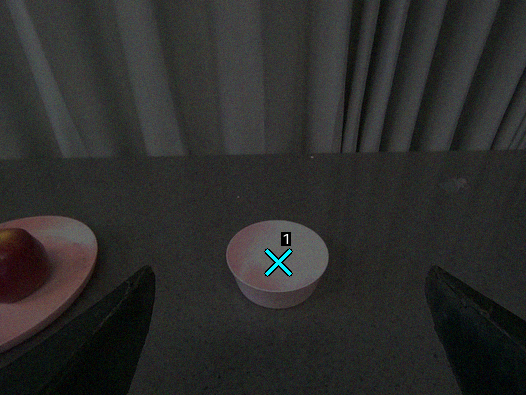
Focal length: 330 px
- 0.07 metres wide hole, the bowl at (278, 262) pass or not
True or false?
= false
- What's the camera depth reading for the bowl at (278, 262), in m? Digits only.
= 0.431
